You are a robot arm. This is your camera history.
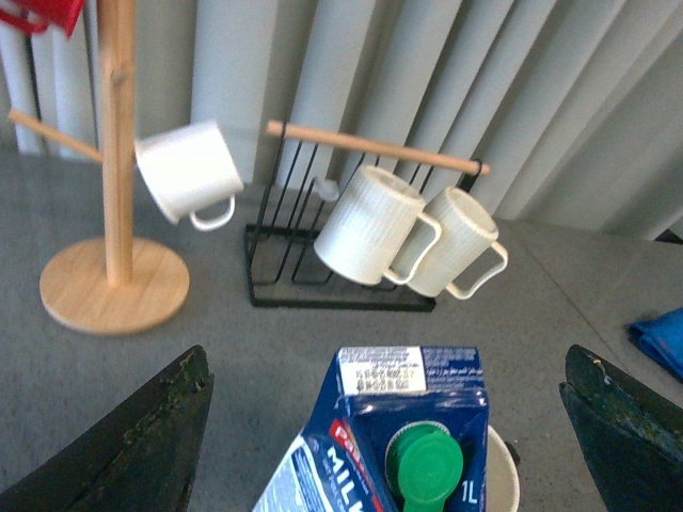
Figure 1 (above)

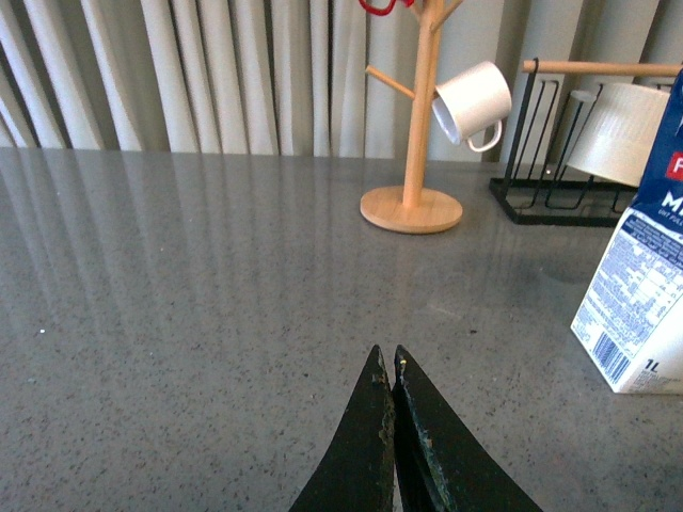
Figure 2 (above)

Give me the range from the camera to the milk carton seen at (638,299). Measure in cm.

About 27.5 cm

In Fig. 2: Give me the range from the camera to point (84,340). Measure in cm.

About 31.8 cm

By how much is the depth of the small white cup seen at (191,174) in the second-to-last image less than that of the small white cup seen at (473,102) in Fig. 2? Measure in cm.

11.3 cm

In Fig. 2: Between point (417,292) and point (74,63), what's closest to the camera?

Point (417,292)

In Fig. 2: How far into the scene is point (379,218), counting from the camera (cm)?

About 49.8 cm

